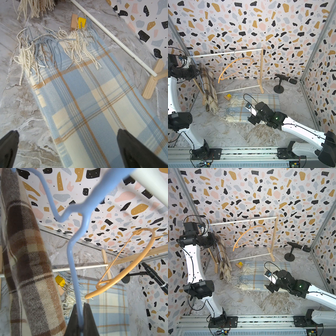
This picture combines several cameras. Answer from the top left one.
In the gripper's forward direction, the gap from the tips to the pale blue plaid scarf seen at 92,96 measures 195 mm.
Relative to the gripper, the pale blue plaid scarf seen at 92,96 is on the right.
